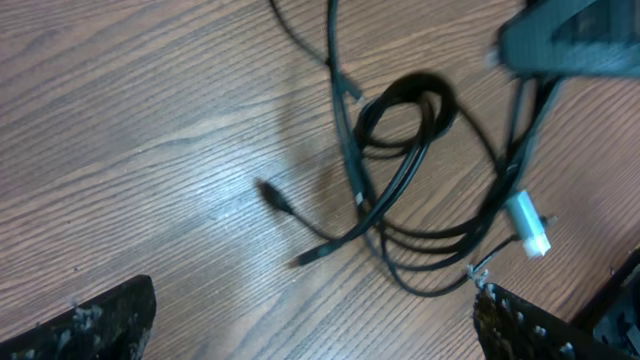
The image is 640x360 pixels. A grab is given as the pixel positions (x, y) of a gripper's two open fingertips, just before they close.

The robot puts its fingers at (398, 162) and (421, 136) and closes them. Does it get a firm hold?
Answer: No

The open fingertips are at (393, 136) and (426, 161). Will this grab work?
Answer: Yes

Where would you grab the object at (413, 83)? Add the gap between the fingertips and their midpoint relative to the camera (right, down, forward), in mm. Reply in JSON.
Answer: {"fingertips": [[380, 122], [455, 125]], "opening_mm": 64, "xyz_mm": [73, -42, 242]}

